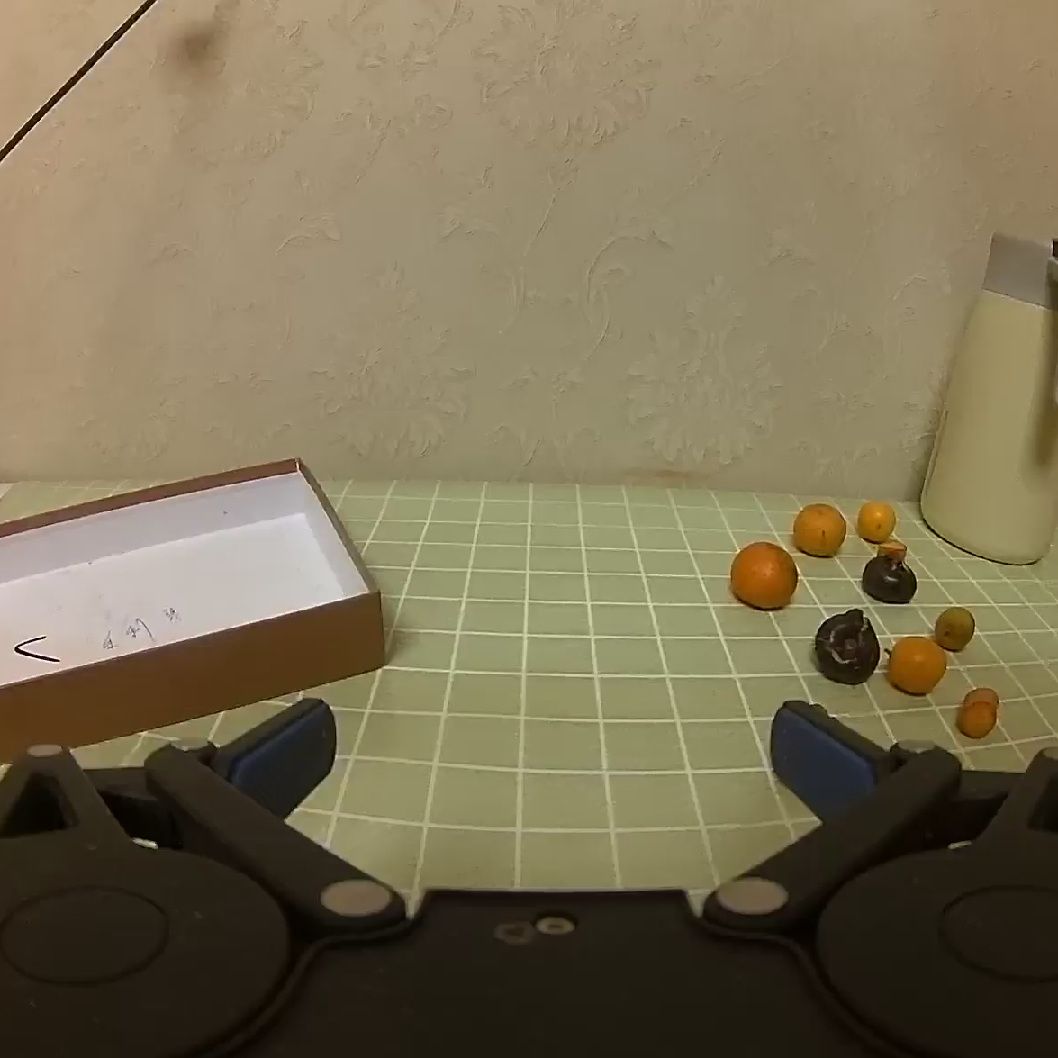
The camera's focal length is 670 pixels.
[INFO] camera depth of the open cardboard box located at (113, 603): 357 millimeters.
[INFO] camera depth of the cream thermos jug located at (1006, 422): 422 millimeters.
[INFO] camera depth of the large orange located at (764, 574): 384 millimeters.
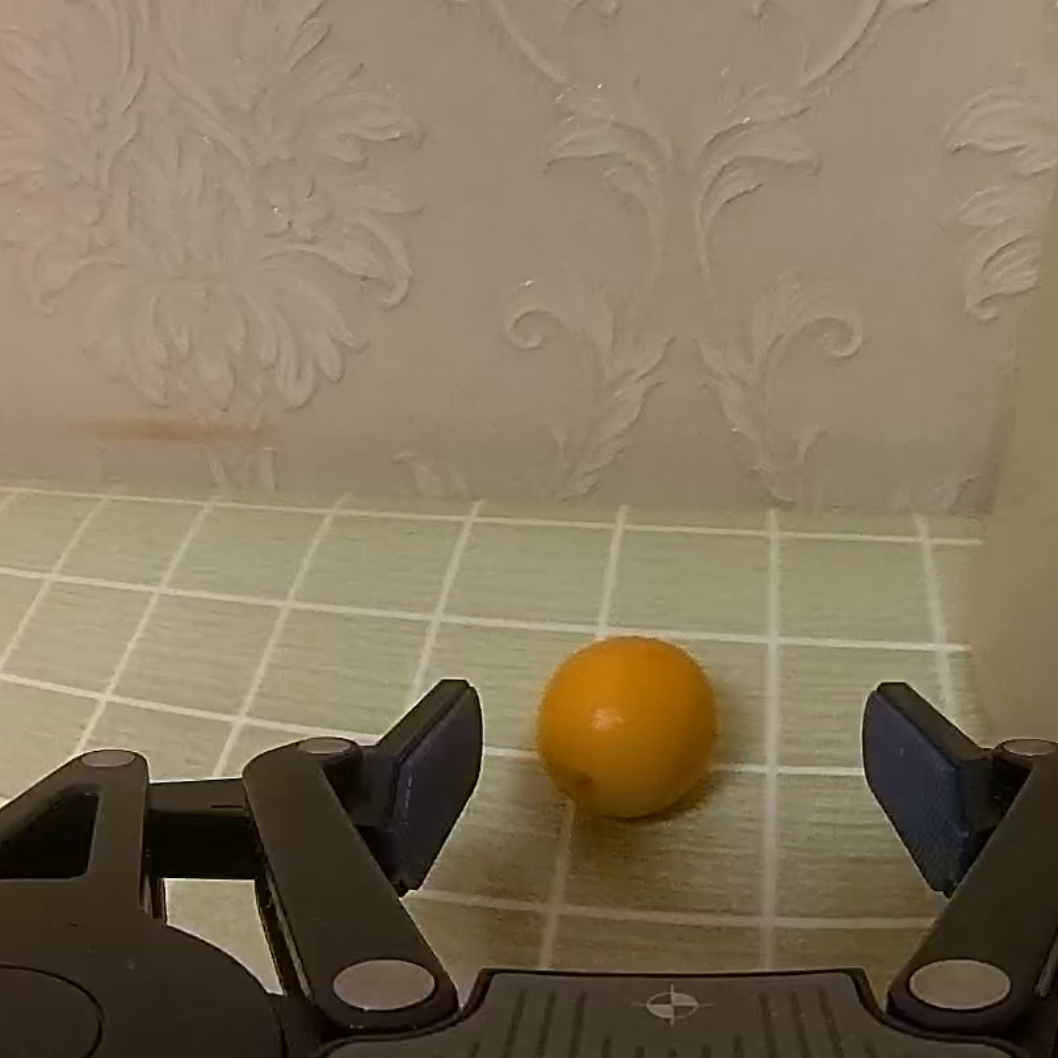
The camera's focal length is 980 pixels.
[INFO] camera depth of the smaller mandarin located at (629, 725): 160 millimeters.
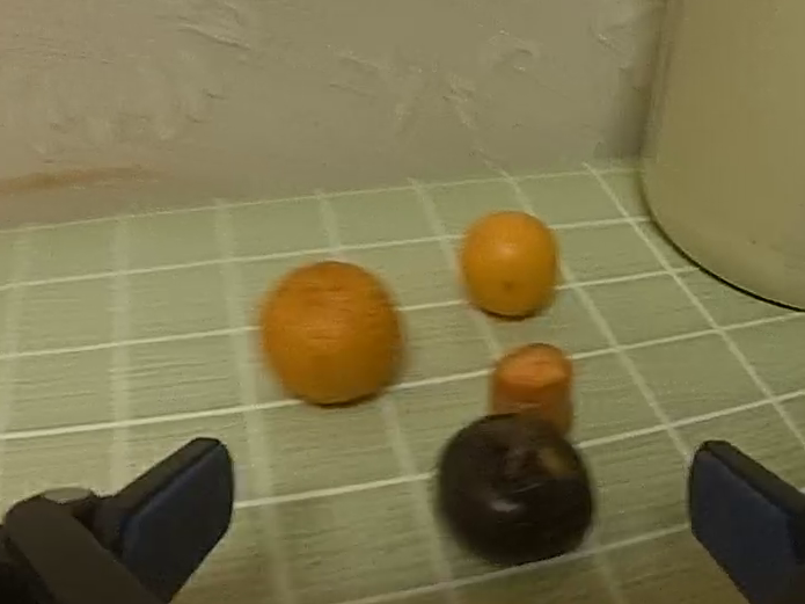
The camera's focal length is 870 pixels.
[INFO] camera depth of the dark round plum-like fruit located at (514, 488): 183 millimeters.
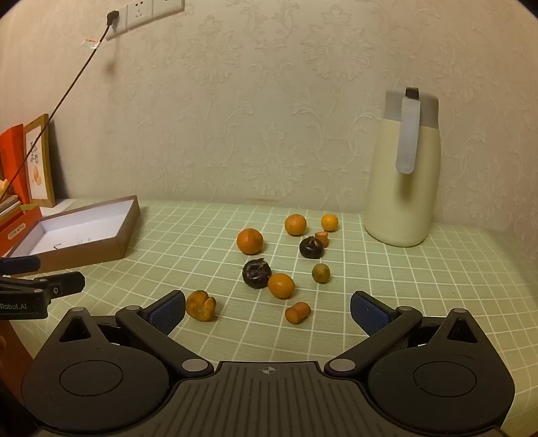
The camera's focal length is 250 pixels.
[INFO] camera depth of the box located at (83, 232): 472 millimeters.
